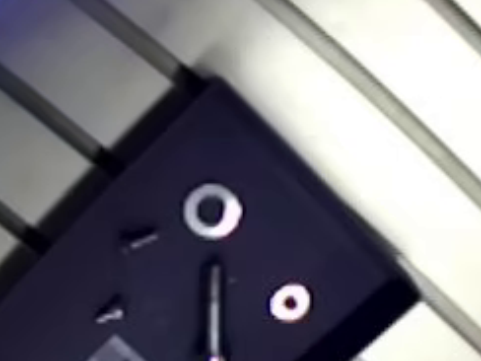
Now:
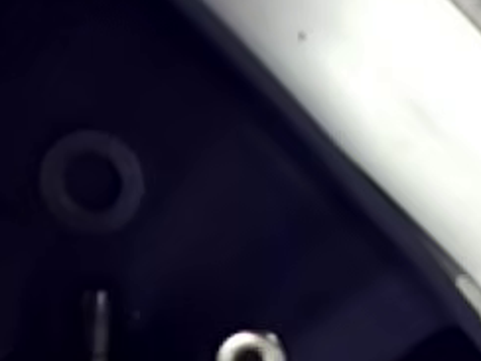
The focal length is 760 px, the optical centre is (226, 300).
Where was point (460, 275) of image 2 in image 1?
[399, 255]
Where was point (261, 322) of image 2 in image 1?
[297, 280]
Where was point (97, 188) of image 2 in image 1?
[214, 214]
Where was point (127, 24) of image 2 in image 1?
[231, 132]
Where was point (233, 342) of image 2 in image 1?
[281, 292]
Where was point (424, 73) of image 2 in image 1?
[374, 153]
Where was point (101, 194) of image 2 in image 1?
[216, 217]
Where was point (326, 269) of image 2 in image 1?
[329, 253]
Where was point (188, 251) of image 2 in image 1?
[260, 246]
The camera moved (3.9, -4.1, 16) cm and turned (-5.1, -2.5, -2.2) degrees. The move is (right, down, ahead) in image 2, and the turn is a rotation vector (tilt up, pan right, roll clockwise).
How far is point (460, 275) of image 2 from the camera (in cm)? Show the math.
Match in image 1: (399, 255)
Lens distortion: too large to triangulate
Depth by eye: about 17.3 cm
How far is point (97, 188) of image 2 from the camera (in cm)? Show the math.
Match in image 1: (214, 214)
Lens distortion: small
With the camera's turn undone = (214, 214) rotated by (5.1, 2.5, 2.2) degrees = (252, 145)
Shift in x = 252 - 97 = 155 px
Pixels from centre = 252 - 226 = 26 px
Depth = (focal length * move right - pixels from centre * move ahead) / shift = (760 * 3.9 - 26 * 16) / 155 = (2964 - 416) / 155 = 2548 / 155 = 16.4 cm
